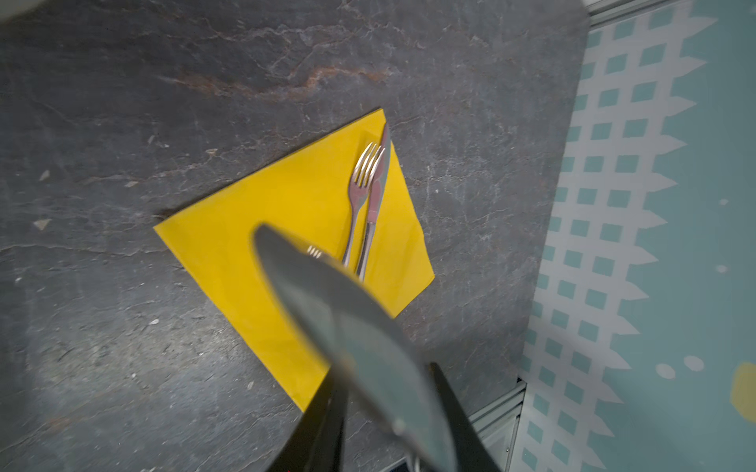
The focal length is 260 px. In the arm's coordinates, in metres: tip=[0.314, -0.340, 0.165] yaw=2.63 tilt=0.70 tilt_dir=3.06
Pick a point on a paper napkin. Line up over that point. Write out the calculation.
Paper napkin: pixel (228, 253)
Spot straight below the gripper: (264, 264)
Gap right in the image ~ -0.024 m
Gap up in the image ~ 0.013 m
Image right, in the arm's axes = (cos(yaw), sin(yaw)) = (cos(2.63), sin(2.63)) = (-0.872, 0.490)
Image up, in the arm's axes = (-sin(yaw), cos(yaw)) = (-0.490, -0.872)
Move = gap right * image right + gap up * image up = -0.024 * (-0.872, 0.490) + 0.013 * (-0.490, -0.872) = (0.015, -0.023) m
Goal = tip + move = (0.314, -0.340) + (0.015, -0.023) = (0.329, -0.363) m
Distance to move = sqrt(0.015**2 + (-0.023)**2) = 0.027 m
Lined up before moving (within 0.02 m)? 0.027 >= 0.02, so no
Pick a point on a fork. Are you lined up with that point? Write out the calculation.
Fork: pixel (357, 196)
Spot straight below the gripper: (264, 264)
Gap right in the image ~ 0.086 m
Gap up in the image ~ 0.047 m
Image right, in the arm's axes = (cos(yaw), sin(yaw)) = (cos(2.63), sin(2.63)) = (-0.872, 0.490)
Image up, in the arm's axes = (-sin(yaw), cos(yaw)) = (-0.490, -0.872)
Move = gap right * image right + gap up * image up = 0.086 * (-0.872, 0.490) + 0.047 * (-0.490, -0.872) = (-0.098, 0.001) m
Goal = tip + move = (0.314, -0.340) + (-0.098, 0.001) = (0.216, -0.339) m
Distance to move = sqrt((-0.098)**2 + 0.001**2) = 0.098 m
Lined up (within 0.02 m)? 0.098 >= 0.02, so no
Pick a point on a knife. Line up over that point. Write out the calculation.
Knife: pixel (378, 180)
Spot straight below the gripper: (264, 264)
Gap right in the image ~ 0.109 m
Gap up in the image ~ 0.060 m
Image right, in the arm's axes = (cos(yaw), sin(yaw)) = (cos(2.63), sin(2.63)) = (-0.872, 0.490)
Image up, in the arm's axes = (-sin(yaw), cos(yaw)) = (-0.490, -0.872)
Move = gap right * image right + gap up * image up = 0.109 * (-0.872, 0.490) + 0.060 * (-0.490, -0.872) = (-0.124, 0.001) m
Goal = tip + move = (0.314, -0.340) + (-0.124, 0.001) = (0.190, -0.339) m
Distance to move = sqrt((-0.124)**2 + 0.001**2) = 0.124 m
Lined up before moving (within 0.02 m)? 0.124 >= 0.02, so no
